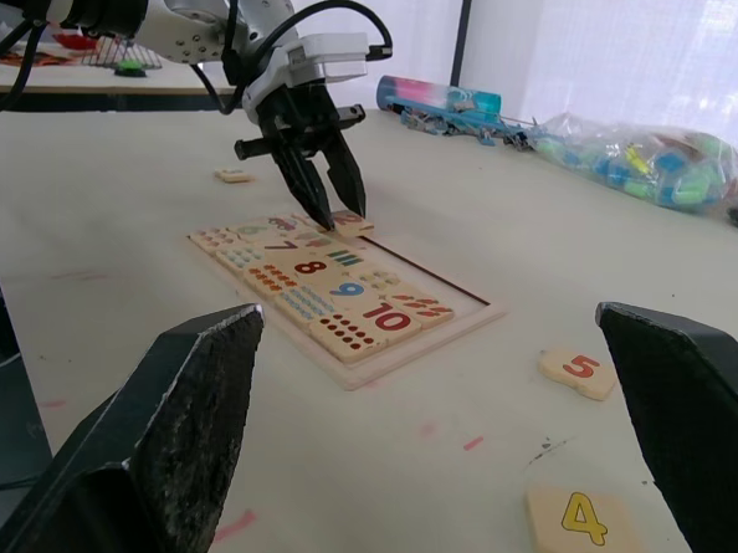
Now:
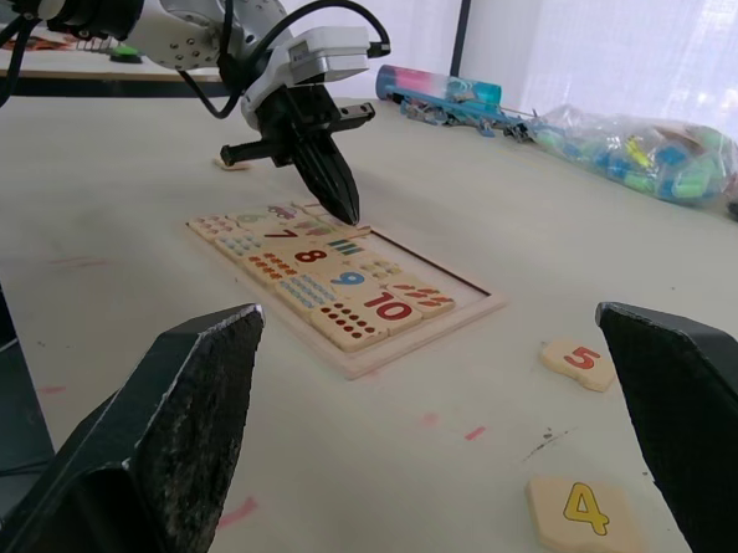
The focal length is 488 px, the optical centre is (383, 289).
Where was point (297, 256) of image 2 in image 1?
[297, 268]
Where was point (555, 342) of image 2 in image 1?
[554, 351]
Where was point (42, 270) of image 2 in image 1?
[46, 284]
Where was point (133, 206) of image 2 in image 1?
[135, 220]
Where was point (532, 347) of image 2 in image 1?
[531, 356]
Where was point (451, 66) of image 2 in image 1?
[451, 76]
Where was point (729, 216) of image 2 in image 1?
[730, 222]
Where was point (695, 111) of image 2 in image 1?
[695, 117]
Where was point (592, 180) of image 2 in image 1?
[592, 188]
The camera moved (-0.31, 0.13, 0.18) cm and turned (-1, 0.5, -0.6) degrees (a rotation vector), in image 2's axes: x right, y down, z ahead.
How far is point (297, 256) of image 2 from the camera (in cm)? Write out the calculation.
In image 1: (297, 268)
Lens distortion: small
Without the rotation = (297, 268) rotated by (1, -0.5, 0.6) degrees = (293, 258)
Disparity in x = 293 - 297 = -4 px, too small to triangulate
Depth ≈ 31.2 cm
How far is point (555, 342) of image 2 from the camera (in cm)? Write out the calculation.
In image 1: (554, 351)
Lens distortion: small
Without the rotation = (554, 351) rotated by (1, -0.5, 0.6) degrees = (548, 344)
Disparity in x = 548 - 555 = -7 px, too small to triangulate
Depth ≈ 26.6 cm
